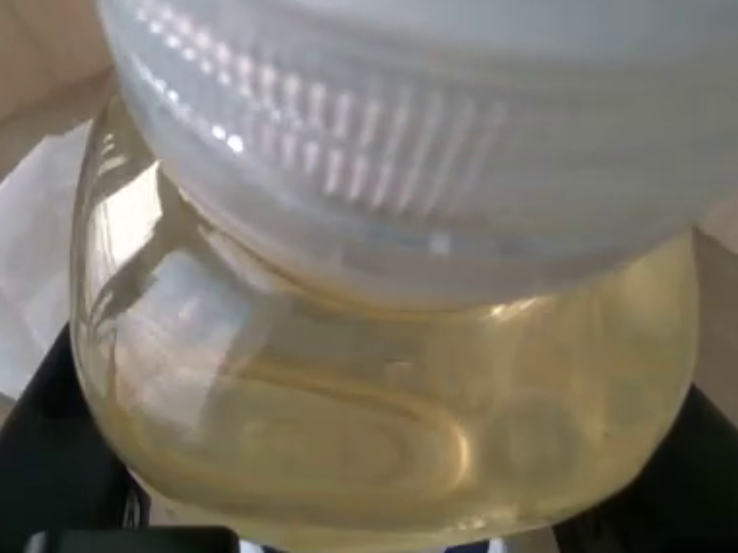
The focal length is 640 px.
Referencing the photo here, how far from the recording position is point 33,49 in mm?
650

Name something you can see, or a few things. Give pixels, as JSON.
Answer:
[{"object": "bottle", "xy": [389, 356]}]

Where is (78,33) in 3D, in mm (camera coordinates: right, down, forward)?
(-325, -274, 662)

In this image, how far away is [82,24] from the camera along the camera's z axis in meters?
0.656

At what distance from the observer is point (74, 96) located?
2.314 ft

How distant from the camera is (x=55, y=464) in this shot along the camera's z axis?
7.1cm

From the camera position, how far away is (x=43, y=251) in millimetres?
409

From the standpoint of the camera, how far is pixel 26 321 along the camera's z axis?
0.398 m

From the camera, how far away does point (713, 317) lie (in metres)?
0.405

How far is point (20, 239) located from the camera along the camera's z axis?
38.5 centimetres
